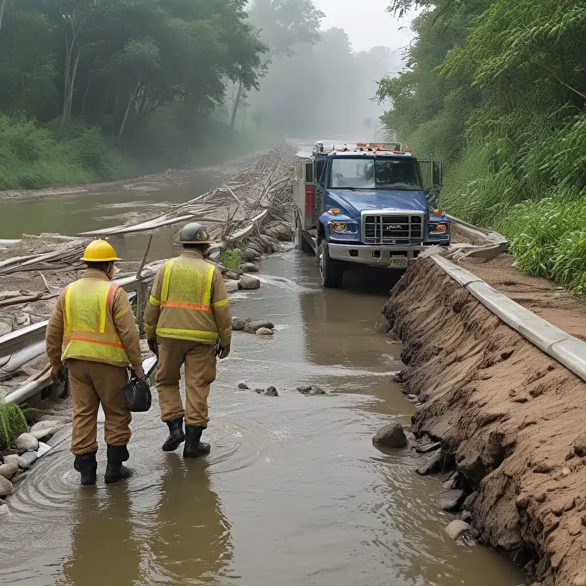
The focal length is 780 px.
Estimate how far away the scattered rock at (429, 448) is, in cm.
676.6
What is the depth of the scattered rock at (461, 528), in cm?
517.2
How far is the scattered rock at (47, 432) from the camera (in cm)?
717.2
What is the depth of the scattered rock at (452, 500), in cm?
570.3
